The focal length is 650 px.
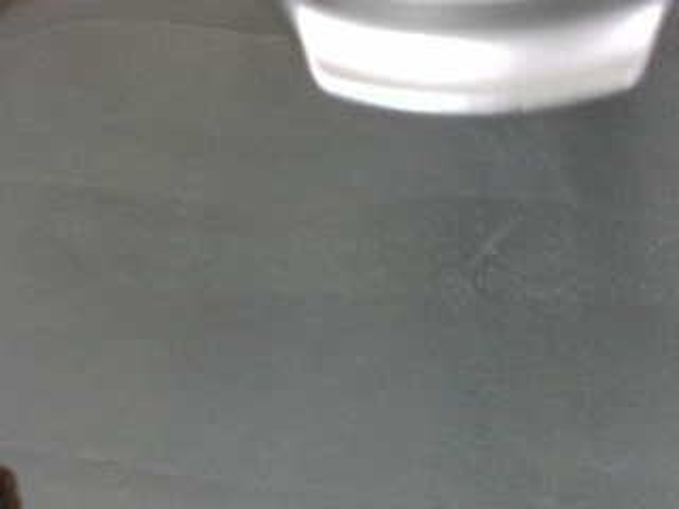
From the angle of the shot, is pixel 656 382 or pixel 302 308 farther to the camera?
pixel 302 308

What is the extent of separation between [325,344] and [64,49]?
0.907 ft

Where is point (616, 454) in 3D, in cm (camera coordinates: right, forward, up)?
(10.8, 26.5, -8.2)

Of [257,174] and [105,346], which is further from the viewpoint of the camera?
[257,174]

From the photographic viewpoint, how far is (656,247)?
308 millimetres

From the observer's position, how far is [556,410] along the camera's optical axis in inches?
10.83

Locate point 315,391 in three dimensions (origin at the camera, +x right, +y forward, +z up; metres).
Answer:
(-0.016, 0.295, -0.062)

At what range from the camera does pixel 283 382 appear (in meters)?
0.299

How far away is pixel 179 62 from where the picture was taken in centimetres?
40.5

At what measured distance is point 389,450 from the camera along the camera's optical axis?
0.277m

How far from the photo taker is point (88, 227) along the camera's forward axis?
13.85 inches

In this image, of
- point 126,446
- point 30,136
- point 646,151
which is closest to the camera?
point 126,446

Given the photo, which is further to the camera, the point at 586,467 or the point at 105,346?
the point at 105,346

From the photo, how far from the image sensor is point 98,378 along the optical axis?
12.21 inches

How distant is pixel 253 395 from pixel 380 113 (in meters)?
0.171

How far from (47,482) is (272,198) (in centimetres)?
17.2

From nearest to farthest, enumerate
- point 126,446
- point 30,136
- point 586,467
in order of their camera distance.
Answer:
point 586,467
point 126,446
point 30,136

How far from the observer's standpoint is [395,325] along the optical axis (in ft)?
0.991

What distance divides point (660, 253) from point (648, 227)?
1.4 centimetres

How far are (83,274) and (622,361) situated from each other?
0.264 meters

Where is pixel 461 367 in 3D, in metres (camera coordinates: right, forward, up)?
(0.049, 0.288, -0.051)

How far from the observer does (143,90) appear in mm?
395

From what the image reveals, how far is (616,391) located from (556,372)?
25 millimetres
